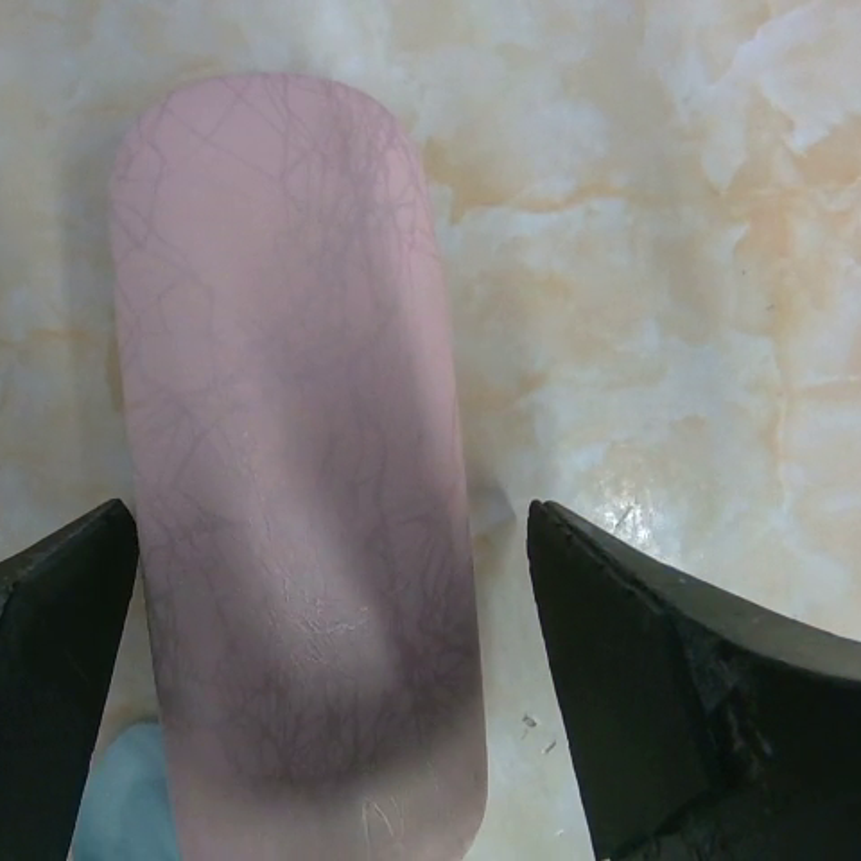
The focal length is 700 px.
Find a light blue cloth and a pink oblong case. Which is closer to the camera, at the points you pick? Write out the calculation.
Light blue cloth: pixel (126, 811), depth ≈ 14.7 cm
Pink oblong case: pixel (286, 314), depth ≈ 11.5 cm
Comparison: 11.5 < 14.7
Closer: pink oblong case
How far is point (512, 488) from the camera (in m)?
0.154
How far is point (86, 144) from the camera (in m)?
0.148
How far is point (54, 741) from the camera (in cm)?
10.4
